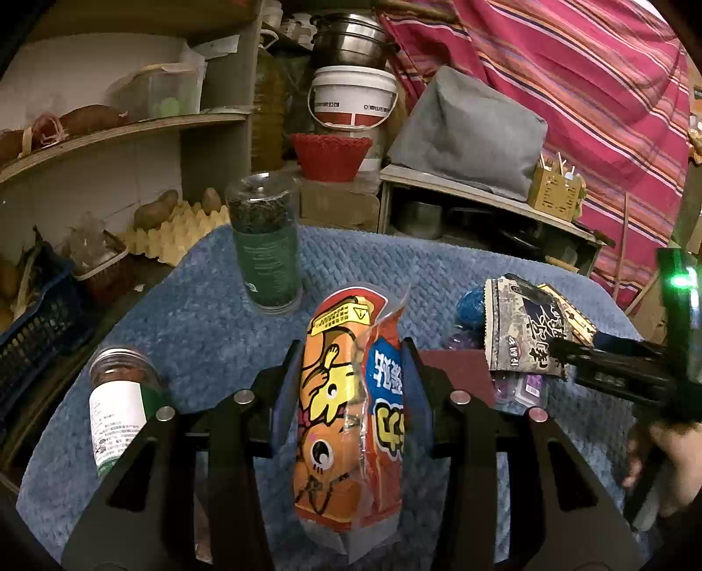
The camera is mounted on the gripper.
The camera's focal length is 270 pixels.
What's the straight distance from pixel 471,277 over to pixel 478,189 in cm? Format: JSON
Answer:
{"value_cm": 52.9}
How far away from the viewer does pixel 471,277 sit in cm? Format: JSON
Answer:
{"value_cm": 33.9}
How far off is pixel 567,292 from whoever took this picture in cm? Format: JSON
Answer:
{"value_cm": 33.7}
